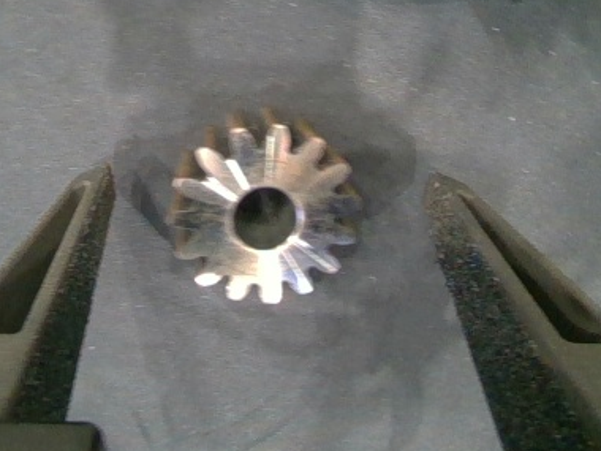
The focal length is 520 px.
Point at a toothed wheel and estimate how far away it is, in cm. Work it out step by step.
Location: (260, 214)
Endpoints: (173, 213), (347, 213)
Size in the image = 347 - 173 = 174 px
Physical size: about 4.0 cm
Distance from the camera = focal length * physical size / size in the image = 520 * 4.0 / 174 = 12.0 cm
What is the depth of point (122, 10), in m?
0.12
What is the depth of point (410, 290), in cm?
15.3
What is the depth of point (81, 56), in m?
0.13
